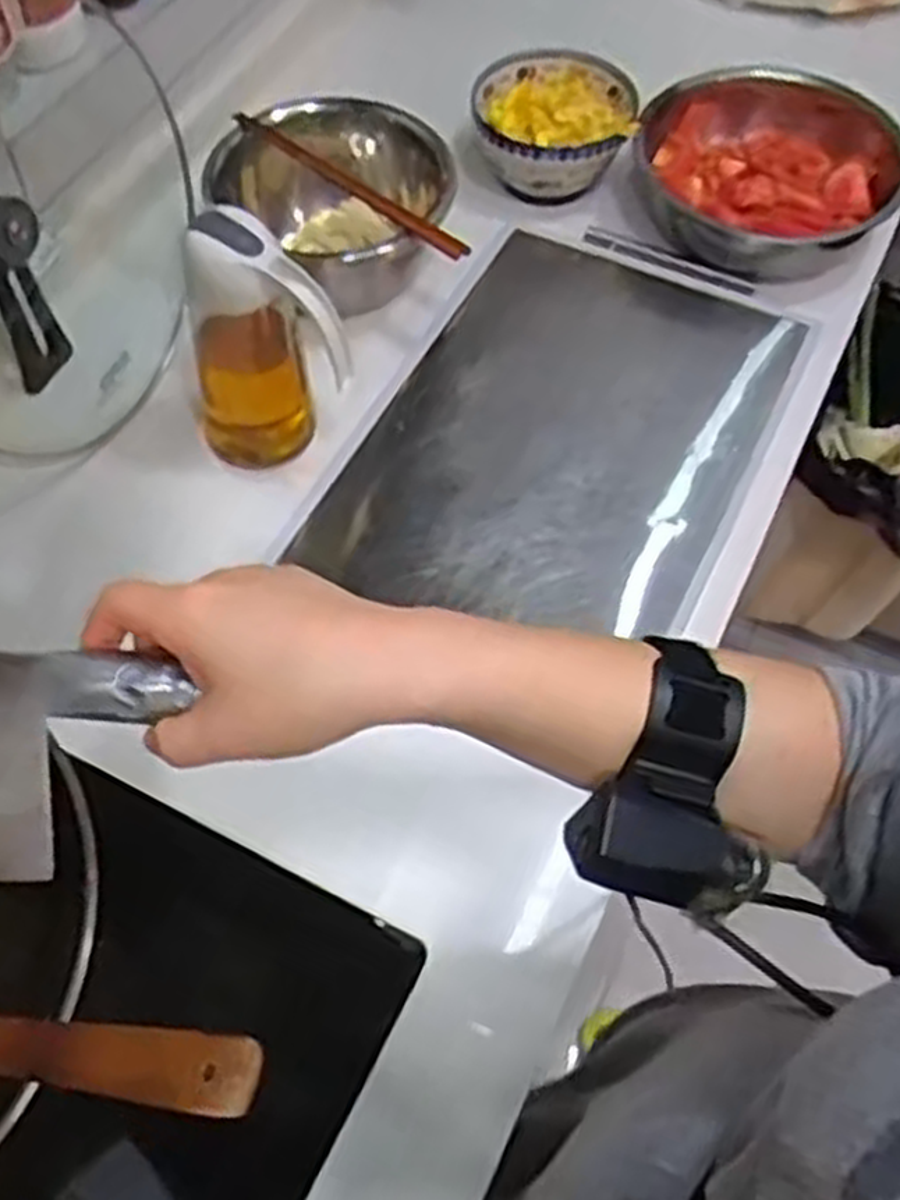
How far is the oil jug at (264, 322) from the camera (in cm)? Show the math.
Edge pixels: (235, 207), (263, 470)
Physical span ≈ 18.2 cm
Span in the image = √((263 − 235)² + (470 − 207)²) = 264 px
Focal length ≈ 1090 px
Distance = focal length × physical span / span in the image = 1090 × 18.2 / 264 = 75.1 cm
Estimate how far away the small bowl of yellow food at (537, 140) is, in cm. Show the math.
Edge pixels: (470, 107), (639, 107)
Physical span ≈ 14.7 cm
Span in the image = 639 − 470 = 169 px
Distance = focal length × physical span / span in the image = 1090 × 14.7 / 169 = 94.8 cm
